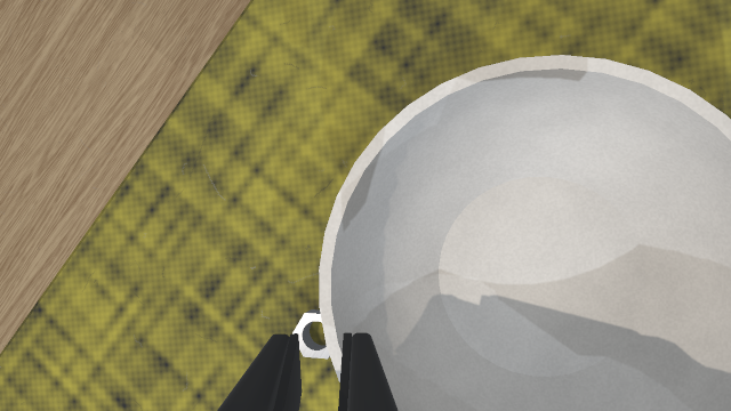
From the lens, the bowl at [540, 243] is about 6.5 inches away.
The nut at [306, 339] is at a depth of 7.1 inches.
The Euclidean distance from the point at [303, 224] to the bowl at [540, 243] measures 2.7 inches.
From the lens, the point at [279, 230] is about 7.4 inches away.
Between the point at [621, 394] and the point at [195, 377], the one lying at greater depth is the point at [195, 377].
